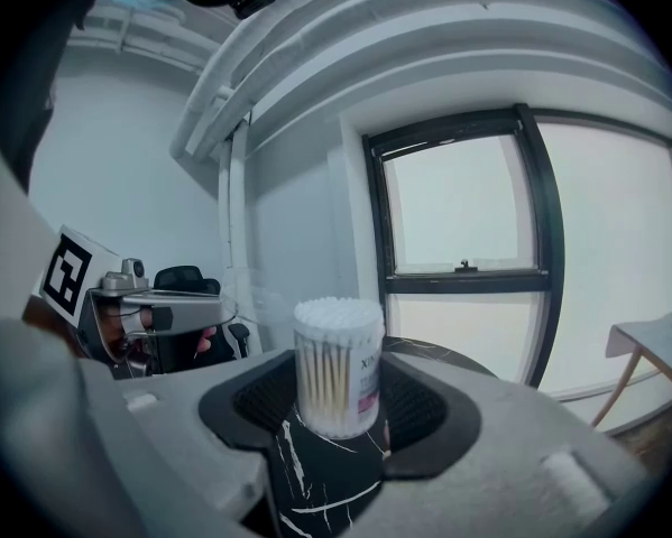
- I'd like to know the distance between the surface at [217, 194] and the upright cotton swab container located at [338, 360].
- around 155.8 cm
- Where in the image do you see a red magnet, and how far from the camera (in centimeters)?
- no red magnet visible
